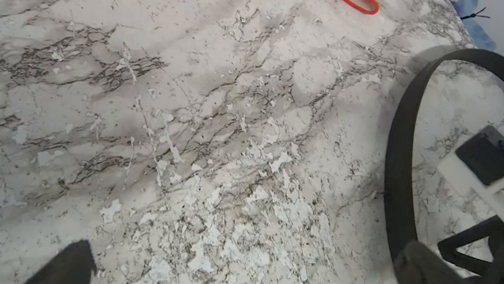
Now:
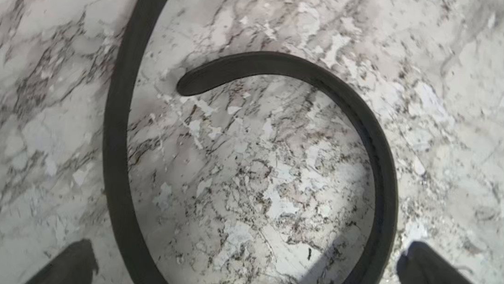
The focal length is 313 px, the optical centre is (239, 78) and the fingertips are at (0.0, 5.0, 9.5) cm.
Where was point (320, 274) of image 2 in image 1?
out of view
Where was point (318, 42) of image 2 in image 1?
[271, 150]
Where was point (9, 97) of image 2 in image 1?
[12, 56]
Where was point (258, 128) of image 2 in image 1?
[208, 191]
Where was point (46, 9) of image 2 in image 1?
[83, 7]
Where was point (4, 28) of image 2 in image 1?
out of view
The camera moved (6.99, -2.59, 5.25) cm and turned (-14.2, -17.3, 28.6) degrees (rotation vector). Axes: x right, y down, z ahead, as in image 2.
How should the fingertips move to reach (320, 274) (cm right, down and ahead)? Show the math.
Match in image 1: out of view, so can't triangulate
Depth: about 19.6 cm
Right of the camera: about 5.0 cm
Down from the camera: about 11.5 cm
Offset = (right, down, depth) - fingertips = (5.0, 11.5, 19.6) - (0.0, 5.0, 9.5) = (5.0, 6.5, 10.1) cm
Is that point where the fingertips would close? no
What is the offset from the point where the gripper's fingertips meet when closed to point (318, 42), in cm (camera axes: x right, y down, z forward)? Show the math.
Match in image 1: (271, 150)
Lens distortion: small
Corrected for the turn = (271, 150) rotated by (14.2, 17.3, -28.6) degrees = (382, 26)
Disparity in x = 382 - 318 = 64 px
Pixels from centre = 382 - 239 = 143 px
Depth = (focal length * move right - pixels from centre * move ahead) / disparity = (313 * 6.99 - 143 * 5.25) / 64 = (2187.87 - 750.75) / 64 = 1437.12 / 64 = 22.5 cm
Right of the camera: about 5.7 cm
Down from the camera: about -2.4 cm
Offset = (right, down, depth) - fingertips = (5.7, -2.4, 22.5) - (0.0, 5.0, 9.5) = (5.7, -7.4, 13.0) cm
Is that point where the fingertips would close? no
